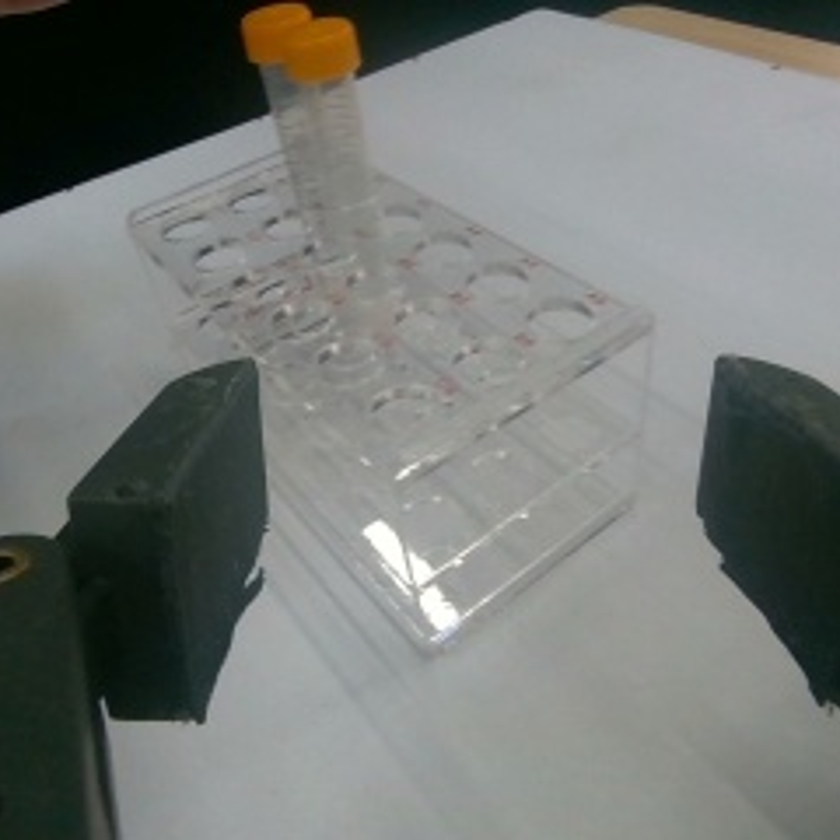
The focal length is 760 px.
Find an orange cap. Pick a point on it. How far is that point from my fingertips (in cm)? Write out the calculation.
Where the fingertips would meet: at (489, 464), depth ~ 11.2 cm
Orange cap: at (323, 57), depth ~ 21.0 cm
Forward = object depth - fingertip depth = 21.0 - 11.2 = 9.8 cm
Right of the fingertips ~ -3.8 cm
Down from the fingertips ~ -10.7 cm
Total distance = sqrt(forward**2 + right**2 + down**2) = sqrt(9.8**2 + (-3.8)**2 + (-10.7)**2) = 15.0 cm
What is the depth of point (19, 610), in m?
0.062
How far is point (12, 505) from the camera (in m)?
0.262
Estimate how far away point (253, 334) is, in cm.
20.4
